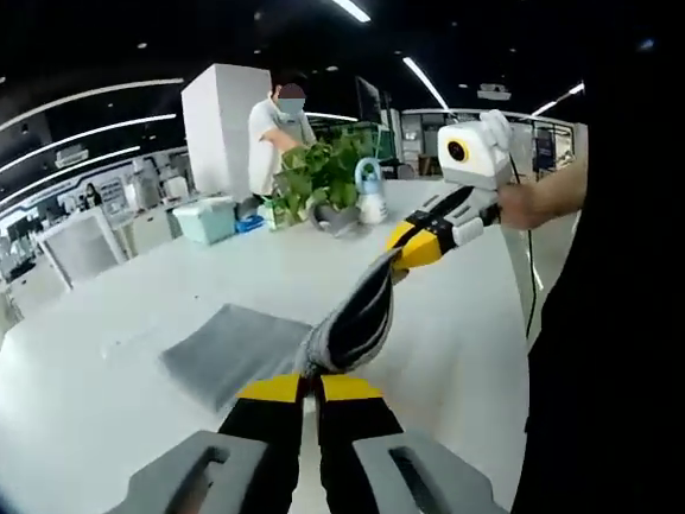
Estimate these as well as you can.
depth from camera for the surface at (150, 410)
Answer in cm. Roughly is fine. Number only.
20
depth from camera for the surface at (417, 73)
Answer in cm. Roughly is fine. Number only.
375
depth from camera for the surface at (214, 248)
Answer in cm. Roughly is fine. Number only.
73
